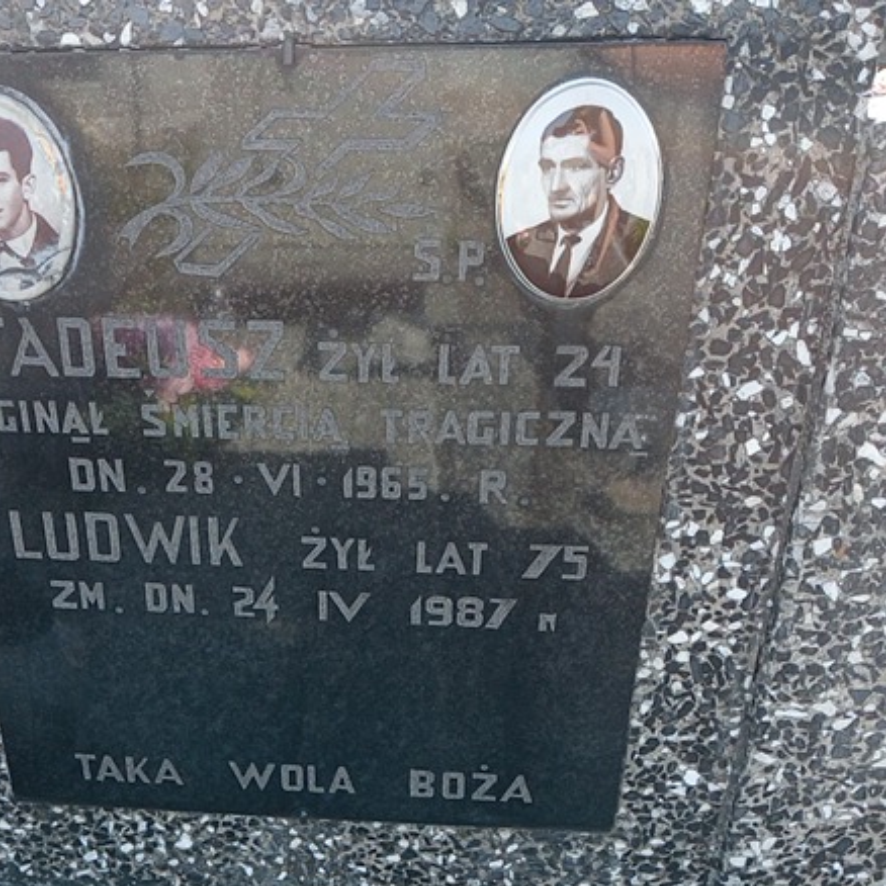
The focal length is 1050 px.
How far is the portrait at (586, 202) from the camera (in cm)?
57.1
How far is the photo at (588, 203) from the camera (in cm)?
56.9
